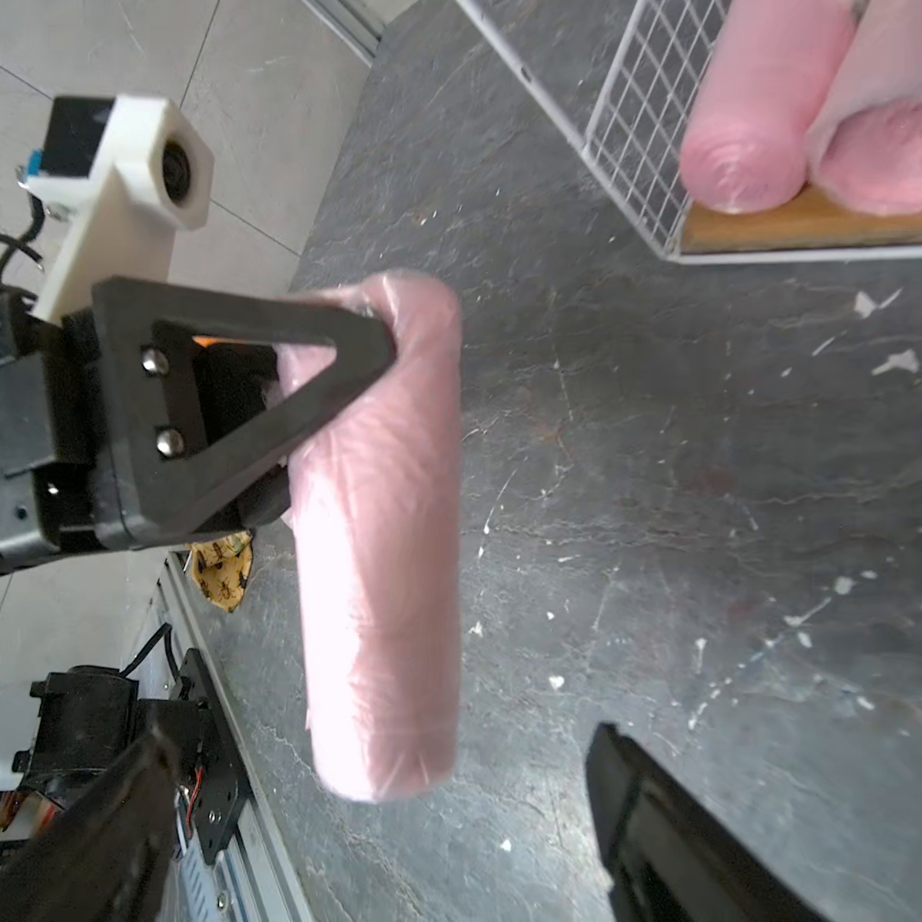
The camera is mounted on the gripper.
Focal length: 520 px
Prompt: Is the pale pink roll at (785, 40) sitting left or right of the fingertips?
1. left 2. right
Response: 2. right

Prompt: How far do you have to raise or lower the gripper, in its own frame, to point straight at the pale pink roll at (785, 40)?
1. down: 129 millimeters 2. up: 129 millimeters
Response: 2. up: 129 millimeters

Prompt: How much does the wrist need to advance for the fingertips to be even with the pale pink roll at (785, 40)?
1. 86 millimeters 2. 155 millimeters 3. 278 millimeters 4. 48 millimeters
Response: 2. 155 millimeters

